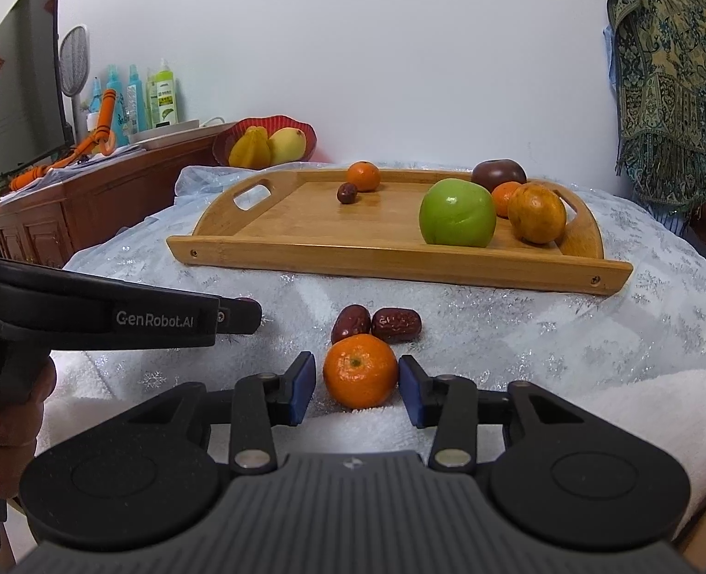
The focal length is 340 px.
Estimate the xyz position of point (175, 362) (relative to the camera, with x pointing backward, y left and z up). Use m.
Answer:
(-0.190, 0.110, -0.048)

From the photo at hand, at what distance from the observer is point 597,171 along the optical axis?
2.056 feet

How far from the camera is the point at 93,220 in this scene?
41.3 cm

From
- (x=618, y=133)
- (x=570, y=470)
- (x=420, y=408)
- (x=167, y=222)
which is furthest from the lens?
(x=618, y=133)

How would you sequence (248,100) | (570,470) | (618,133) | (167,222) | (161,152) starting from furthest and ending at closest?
1. (248,100)
2. (618,133)
3. (161,152)
4. (167,222)
5. (570,470)

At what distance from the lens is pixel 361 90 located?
69.0 centimetres

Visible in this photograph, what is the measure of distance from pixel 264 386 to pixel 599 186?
86.3 centimetres

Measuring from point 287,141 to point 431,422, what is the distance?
2.000 ft

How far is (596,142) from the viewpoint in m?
0.595

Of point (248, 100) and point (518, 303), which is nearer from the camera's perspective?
point (518, 303)

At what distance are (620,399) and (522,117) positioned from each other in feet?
2.292

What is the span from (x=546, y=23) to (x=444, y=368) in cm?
79.0

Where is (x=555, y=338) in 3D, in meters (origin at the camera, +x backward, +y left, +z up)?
(-0.183, -0.124, -0.032)

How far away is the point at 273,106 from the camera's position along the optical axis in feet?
2.466

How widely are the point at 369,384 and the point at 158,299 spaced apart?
0.272 ft

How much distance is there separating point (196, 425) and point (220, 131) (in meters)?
0.790

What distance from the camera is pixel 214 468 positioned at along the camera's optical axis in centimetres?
5.3

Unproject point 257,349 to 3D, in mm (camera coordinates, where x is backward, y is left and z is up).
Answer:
(-199, 57, -37)

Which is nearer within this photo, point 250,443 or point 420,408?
point 250,443

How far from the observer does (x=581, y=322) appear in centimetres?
19.0

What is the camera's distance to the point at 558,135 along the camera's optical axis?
62.0 centimetres

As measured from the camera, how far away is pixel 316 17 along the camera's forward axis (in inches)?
24.20

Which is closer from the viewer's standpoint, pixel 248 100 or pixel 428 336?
pixel 428 336
